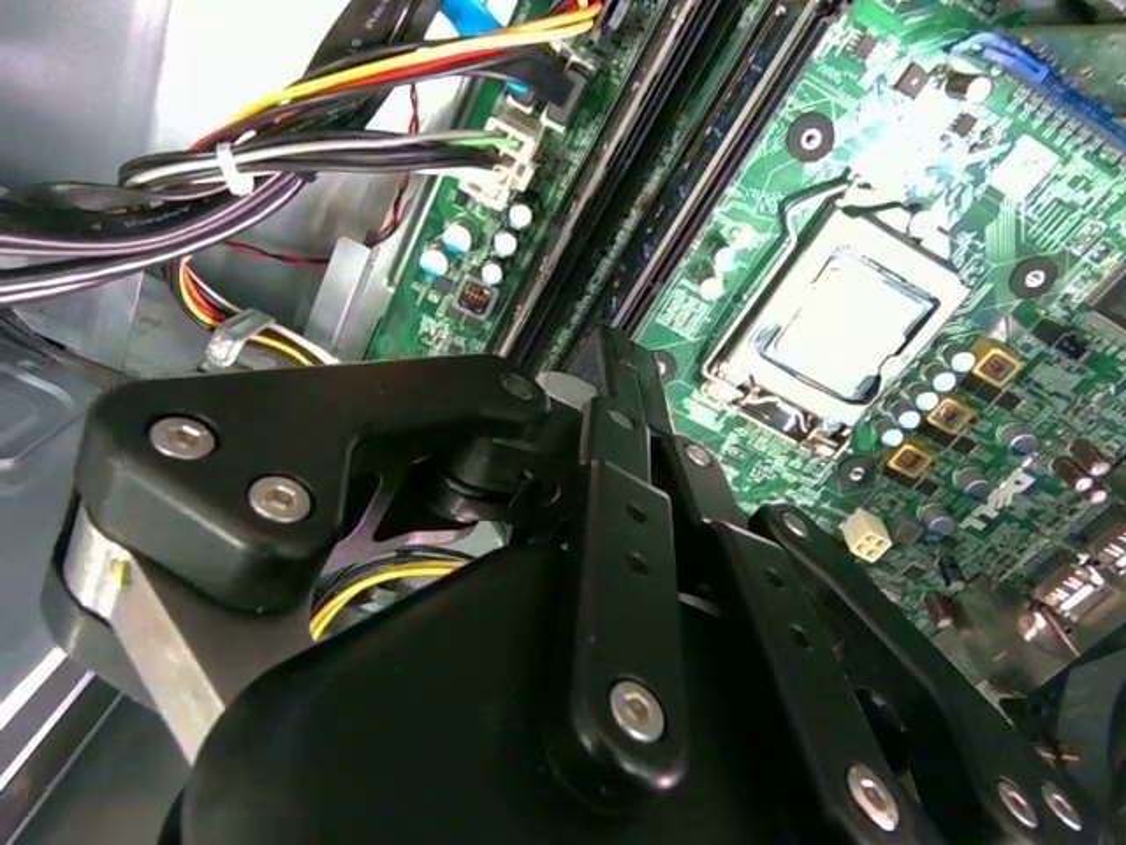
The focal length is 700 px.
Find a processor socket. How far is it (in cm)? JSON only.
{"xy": [841, 315], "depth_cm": 19.6}
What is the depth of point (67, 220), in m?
0.13
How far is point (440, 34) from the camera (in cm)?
14.1
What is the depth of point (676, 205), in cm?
18.0
